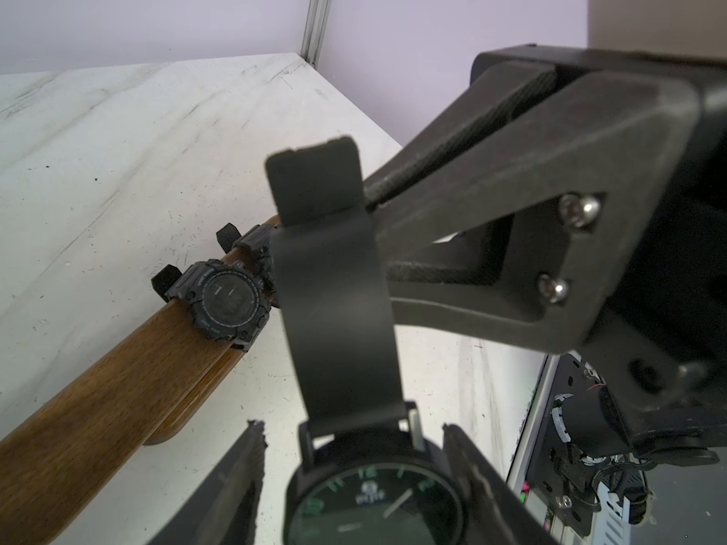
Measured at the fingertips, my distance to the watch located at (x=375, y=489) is 3cm.
